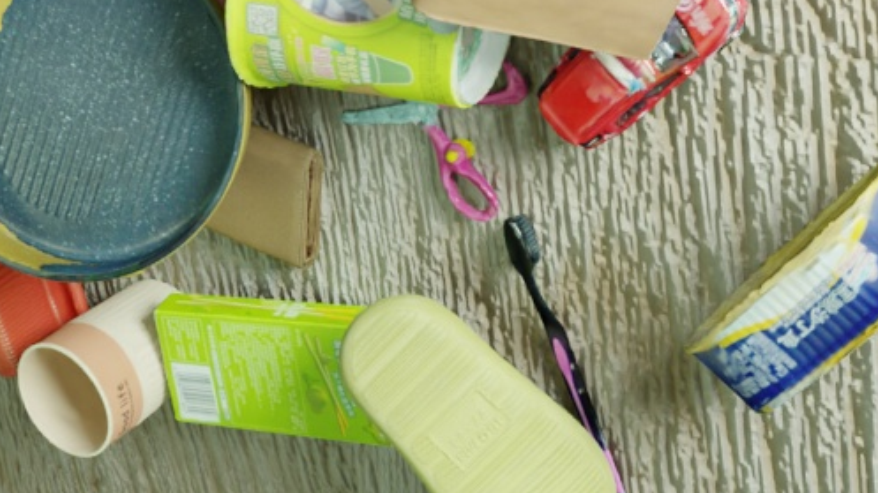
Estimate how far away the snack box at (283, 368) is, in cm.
102.0
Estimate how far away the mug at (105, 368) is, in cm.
109.1
